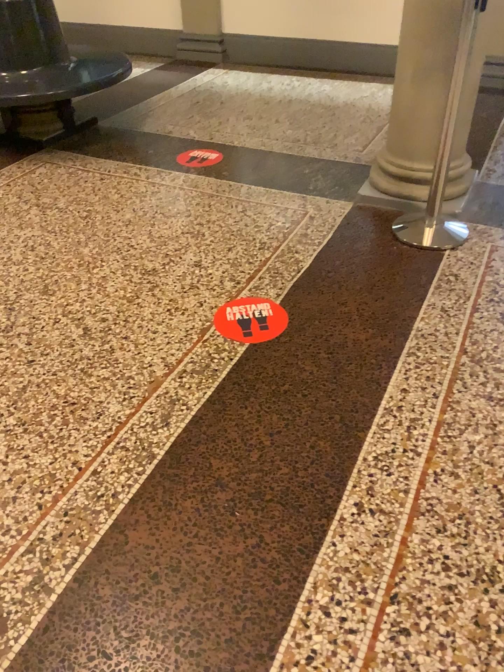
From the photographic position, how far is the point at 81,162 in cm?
357

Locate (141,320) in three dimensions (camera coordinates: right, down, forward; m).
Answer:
(-0.44, -0.03, 2.22)

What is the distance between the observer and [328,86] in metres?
4.89

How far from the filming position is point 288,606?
1.32 metres

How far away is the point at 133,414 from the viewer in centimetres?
182

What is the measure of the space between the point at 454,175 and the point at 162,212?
1.62 metres

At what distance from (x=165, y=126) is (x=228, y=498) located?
329 cm

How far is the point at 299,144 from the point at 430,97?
4.23ft

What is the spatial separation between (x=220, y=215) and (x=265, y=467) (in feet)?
5.39

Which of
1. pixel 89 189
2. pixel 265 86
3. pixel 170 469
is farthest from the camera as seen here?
pixel 265 86

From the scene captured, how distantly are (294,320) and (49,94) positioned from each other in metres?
2.25

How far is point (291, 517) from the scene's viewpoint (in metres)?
1.50

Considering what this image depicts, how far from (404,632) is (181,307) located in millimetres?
1436

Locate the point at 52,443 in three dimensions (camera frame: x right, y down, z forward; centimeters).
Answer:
(-61, 36, 172)

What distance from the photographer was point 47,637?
1.27 m

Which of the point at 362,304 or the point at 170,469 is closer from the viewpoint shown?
the point at 170,469

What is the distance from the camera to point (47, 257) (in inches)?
104

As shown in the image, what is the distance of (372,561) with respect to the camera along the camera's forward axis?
4.58 feet

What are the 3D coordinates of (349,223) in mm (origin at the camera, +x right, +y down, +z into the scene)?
(496, -533, 2809)

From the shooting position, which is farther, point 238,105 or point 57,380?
point 238,105

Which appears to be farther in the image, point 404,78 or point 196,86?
point 196,86

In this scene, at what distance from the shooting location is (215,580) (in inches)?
54.1

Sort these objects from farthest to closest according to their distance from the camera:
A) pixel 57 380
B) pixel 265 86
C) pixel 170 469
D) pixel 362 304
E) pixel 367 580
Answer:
pixel 265 86, pixel 362 304, pixel 57 380, pixel 170 469, pixel 367 580
